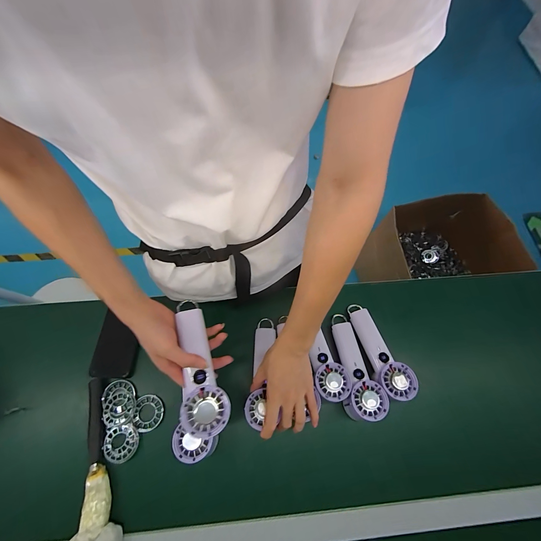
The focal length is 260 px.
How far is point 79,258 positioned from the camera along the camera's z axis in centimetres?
34.2

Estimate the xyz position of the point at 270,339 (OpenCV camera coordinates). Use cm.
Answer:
(0.0, 13.8, 53.0)

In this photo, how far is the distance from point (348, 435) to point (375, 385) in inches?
5.49

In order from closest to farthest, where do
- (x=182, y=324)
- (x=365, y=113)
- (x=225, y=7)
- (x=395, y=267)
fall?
(x=225, y=7), (x=365, y=113), (x=182, y=324), (x=395, y=267)

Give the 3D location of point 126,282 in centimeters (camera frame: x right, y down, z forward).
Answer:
(-20.7, 1.7, 38.2)

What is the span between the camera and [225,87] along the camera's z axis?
0.195 meters

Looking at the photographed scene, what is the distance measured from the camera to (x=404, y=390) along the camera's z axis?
46.2cm

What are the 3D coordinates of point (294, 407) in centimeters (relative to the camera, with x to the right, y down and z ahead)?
(3.7, 21.3, 41.1)

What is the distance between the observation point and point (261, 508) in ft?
1.616

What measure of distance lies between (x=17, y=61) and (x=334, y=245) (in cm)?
28.3

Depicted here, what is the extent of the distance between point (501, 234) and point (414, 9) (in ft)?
3.691

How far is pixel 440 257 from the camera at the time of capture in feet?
4.172

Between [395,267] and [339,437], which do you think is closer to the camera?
[339,437]

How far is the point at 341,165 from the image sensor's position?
0.859 ft

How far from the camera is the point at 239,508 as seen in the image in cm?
48.9

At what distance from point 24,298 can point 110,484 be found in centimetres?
101.2

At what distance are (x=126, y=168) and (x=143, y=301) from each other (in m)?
0.225

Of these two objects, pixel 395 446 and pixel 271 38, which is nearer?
pixel 271 38

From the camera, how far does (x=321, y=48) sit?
0.592 ft

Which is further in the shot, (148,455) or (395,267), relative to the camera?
(395,267)

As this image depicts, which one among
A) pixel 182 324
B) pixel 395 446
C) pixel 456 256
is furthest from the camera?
pixel 456 256

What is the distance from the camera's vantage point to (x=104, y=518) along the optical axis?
0.405 m

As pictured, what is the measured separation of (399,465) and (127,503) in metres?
0.490
